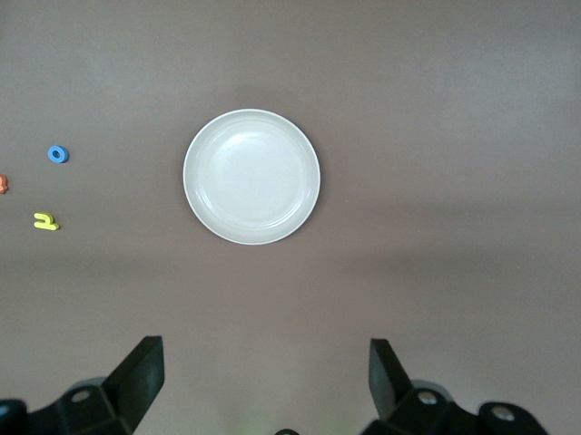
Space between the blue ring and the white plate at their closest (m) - 0.181 metres
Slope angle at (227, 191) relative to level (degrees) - 2°
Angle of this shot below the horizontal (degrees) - 76°
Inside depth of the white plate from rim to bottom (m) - 0.018 metres
